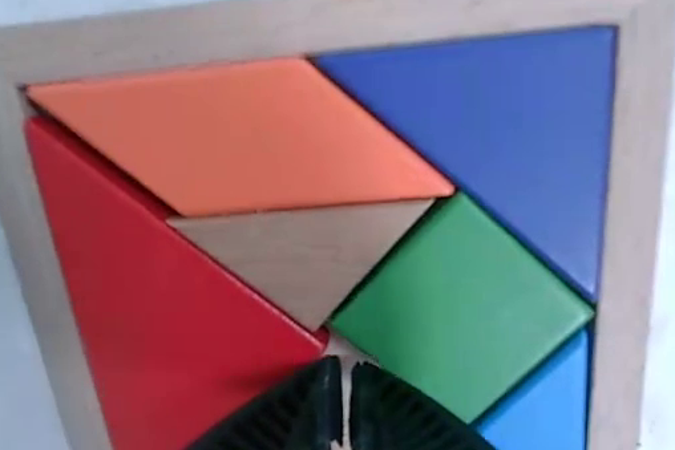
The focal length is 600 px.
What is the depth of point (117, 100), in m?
0.102
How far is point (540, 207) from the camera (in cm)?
10.5
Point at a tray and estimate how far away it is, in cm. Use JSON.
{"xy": [646, 238], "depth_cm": 10.6}
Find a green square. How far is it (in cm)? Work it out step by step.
Position in the image: (464, 305)
Opposite edges: (391, 253), (525, 375)
Size in pixels = √((525 − 391)² + (375 − 253)²) = 181 px
Physical size ≈ 3.5 cm
Depth = focal length × physical size ÷ size in pixels = 600 × 3.5 ÷ 181 = 11.6 cm
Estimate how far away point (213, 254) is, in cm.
11.1
